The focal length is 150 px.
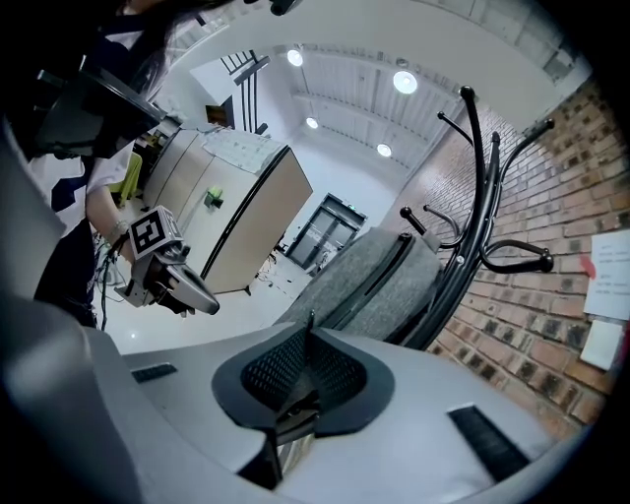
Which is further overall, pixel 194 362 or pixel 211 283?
pixel 211 283

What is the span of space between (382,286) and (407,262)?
4.3cm

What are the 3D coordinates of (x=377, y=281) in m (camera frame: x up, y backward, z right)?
(-0.028, -0.125, 0.059)

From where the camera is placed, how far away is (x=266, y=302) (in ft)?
6.899

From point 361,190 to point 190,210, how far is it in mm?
5073

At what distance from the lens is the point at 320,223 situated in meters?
5.374

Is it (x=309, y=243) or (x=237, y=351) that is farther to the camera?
(x=309, y=243)

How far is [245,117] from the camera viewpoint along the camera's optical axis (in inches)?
108.23

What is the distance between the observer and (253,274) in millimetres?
2000

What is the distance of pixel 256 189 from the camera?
47.58 inches

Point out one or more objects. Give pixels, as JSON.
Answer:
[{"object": "black coat rack", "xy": [478, 211]}]

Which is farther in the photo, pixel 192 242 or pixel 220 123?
pixel 220 123

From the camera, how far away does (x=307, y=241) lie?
5.365m

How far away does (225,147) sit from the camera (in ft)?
4.393

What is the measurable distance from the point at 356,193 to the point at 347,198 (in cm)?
37.0

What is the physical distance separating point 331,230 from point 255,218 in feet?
13.445

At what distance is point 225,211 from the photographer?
1234 millimetres

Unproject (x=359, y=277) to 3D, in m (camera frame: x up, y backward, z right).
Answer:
(-0.024, -0.125, 0.042)
